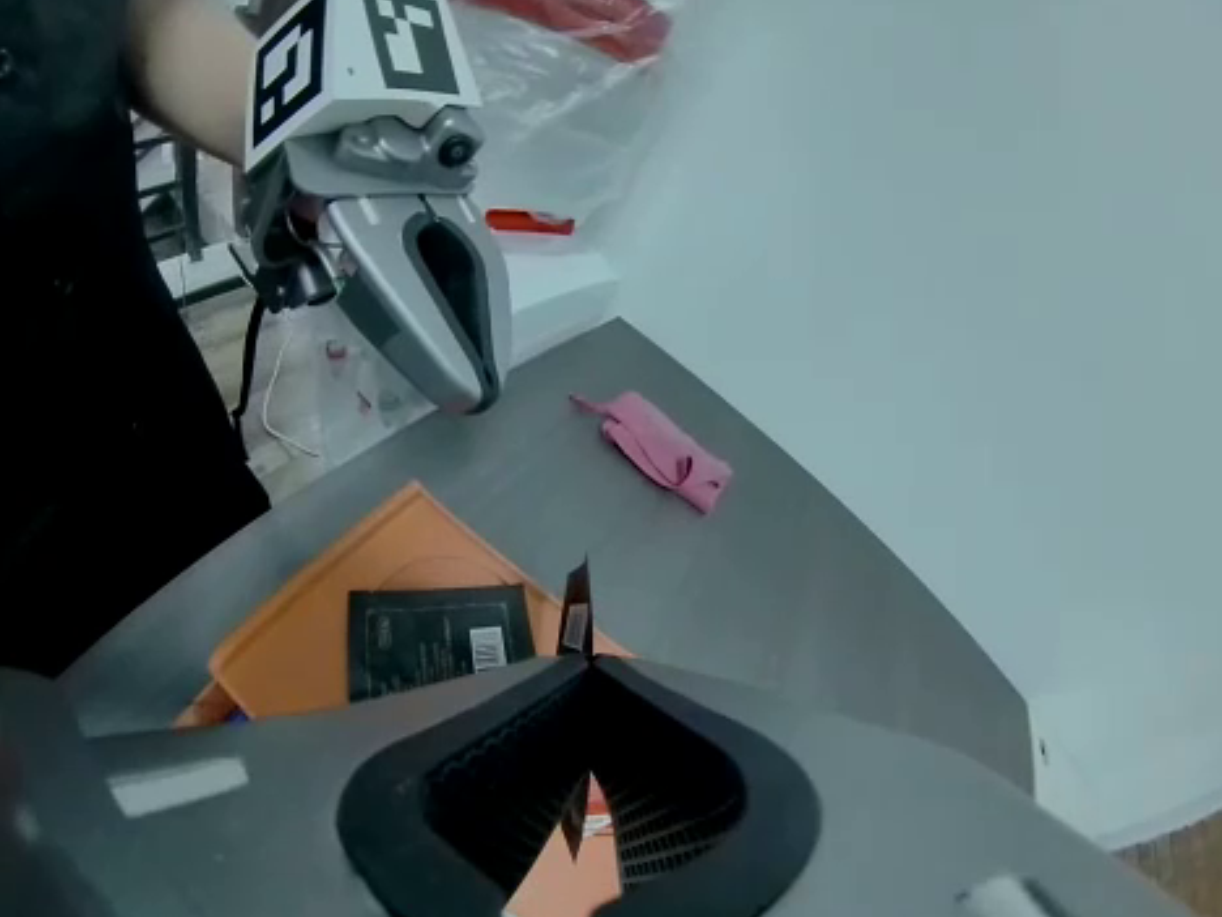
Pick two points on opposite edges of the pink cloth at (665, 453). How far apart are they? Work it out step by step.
Actual size ≈ 16.1 cm
Opposite edges: (603, 403), (718, 497)
Size in pixels = √((718 − 603)² + (497 − 403)²) = 149 px
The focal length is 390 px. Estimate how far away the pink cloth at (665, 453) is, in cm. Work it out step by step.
Depth = focal length × actual size / size in pixels = 390 × 16.1 / 149 = 42.1 cm
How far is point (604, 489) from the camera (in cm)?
37.7
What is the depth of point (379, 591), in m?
0.175
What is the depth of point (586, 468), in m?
0.383
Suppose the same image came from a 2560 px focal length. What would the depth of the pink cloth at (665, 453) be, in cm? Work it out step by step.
Depth = focal length × actual size / size in pixels = 2560 × 16.1 / 149 = 276.6 cm
